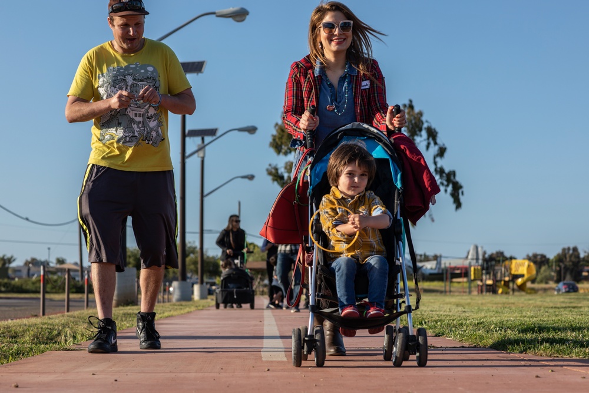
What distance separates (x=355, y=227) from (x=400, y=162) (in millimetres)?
627

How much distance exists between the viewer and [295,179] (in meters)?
5.12

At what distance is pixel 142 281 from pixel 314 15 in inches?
93.8

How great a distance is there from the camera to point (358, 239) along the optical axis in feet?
15.2

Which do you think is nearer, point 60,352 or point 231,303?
point 60,352

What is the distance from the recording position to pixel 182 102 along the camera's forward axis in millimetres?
5512

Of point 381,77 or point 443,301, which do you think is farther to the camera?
point 443,301

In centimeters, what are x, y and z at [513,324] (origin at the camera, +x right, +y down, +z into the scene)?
(217, 126, 736)

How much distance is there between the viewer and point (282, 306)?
1577 centimetres

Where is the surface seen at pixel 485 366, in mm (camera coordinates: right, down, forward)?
(1101, 980, 4305)

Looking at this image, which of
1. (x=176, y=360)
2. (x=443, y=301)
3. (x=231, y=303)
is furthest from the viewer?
(x=443, y=301)

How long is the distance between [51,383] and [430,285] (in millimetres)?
74391

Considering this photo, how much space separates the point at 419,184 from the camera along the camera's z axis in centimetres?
478

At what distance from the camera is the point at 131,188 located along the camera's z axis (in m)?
5.32

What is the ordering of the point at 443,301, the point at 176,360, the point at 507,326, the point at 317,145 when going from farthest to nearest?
the point at 443,301
the point at 507,326
the point at 317,145
the point at 176,360

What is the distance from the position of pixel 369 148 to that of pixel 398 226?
713 millimetres

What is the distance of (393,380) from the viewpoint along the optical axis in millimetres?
3736

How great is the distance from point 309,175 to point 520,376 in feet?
5.97

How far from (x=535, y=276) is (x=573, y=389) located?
43741 mm

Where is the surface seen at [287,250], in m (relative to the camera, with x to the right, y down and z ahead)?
(-0.14, 1.03, 14.10)

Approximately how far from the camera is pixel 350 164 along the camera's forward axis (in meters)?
4.64

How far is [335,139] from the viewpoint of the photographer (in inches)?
200

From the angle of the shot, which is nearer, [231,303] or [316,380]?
[316,380]
